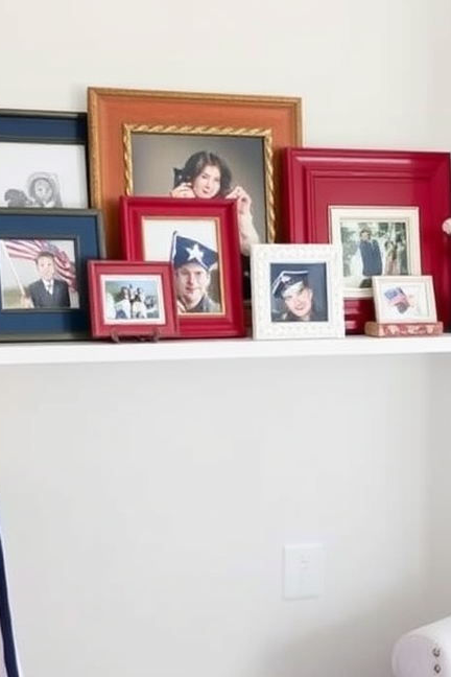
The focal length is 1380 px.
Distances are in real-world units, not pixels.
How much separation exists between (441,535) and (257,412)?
1.83ft

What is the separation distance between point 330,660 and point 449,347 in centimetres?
78

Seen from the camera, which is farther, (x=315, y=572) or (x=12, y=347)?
(x=315, y=572)

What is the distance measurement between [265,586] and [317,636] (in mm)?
181

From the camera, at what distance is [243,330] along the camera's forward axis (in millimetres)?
2873

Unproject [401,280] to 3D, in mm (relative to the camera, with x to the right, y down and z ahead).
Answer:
(380, -125, 2980)

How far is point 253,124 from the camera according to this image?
295 cm

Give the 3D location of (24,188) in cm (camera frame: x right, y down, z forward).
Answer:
(-39, -29, 278)

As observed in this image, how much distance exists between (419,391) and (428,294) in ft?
0.84

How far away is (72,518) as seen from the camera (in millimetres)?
2874

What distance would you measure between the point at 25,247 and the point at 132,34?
506 mm

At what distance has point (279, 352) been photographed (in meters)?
2.77

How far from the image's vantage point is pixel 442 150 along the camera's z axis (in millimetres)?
3134

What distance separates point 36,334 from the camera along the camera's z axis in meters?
2.70

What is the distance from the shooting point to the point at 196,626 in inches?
118

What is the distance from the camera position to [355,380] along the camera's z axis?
308 centimetres

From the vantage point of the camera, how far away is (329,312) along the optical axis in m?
2.86

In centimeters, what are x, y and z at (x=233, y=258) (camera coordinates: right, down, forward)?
(2, -16, 287)

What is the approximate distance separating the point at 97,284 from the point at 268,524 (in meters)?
0.70
